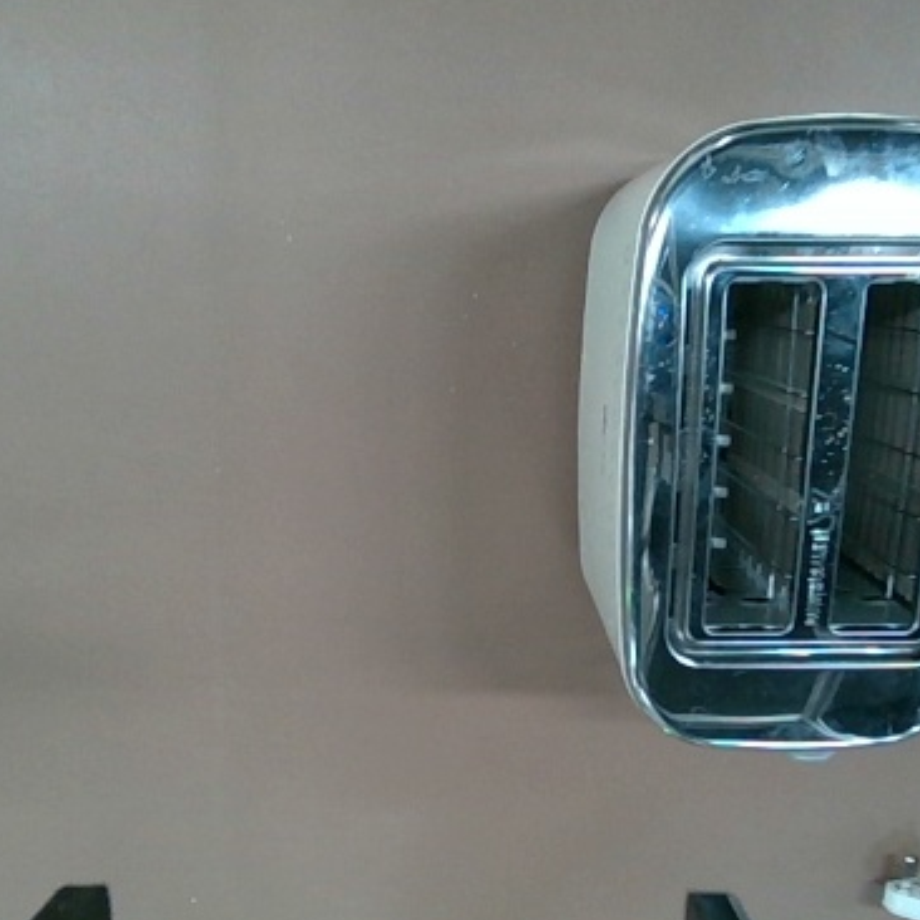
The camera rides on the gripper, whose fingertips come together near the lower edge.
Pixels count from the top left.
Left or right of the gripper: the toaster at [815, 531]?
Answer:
right
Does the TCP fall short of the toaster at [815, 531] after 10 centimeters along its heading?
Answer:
yep
